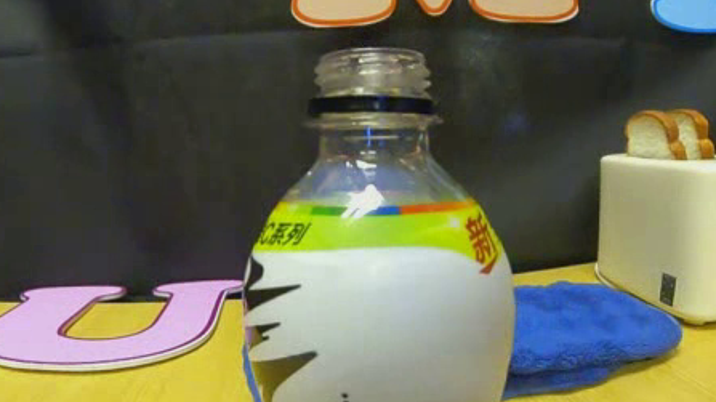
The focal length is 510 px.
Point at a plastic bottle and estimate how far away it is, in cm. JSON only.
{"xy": [378, 266], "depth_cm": 9.0}
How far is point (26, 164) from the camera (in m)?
0.529
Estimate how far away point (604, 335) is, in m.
0.340
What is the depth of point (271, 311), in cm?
9.4
